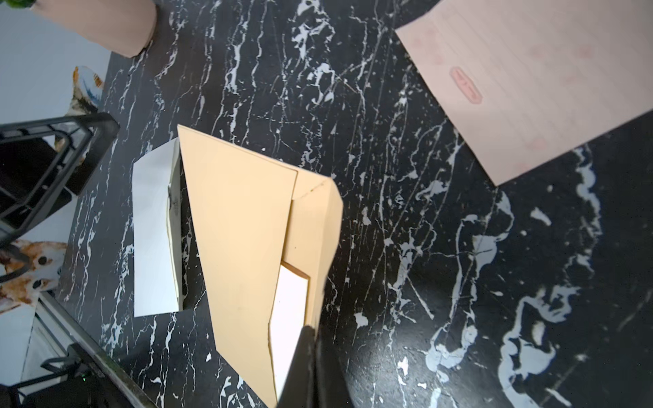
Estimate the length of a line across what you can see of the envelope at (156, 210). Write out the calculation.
True size ≈ 21.7 cm
Endpoints: (155, 149), (158, 313)
Apparent size = √((158 - 155)² + (313 - 149)²) = 164 px
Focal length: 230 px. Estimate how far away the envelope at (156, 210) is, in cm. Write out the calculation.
Distance = focal length · true size / apparent size = 230 · 21.7 / 164 = 30.4 cm
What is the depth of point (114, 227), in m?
0.385
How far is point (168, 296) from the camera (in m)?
0.288
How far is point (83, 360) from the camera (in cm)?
35.4
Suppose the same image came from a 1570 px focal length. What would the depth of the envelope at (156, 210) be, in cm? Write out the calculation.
Distance = focal length · true size / apparent size = 1570 · 21.7 / 164 = 207.7 cm
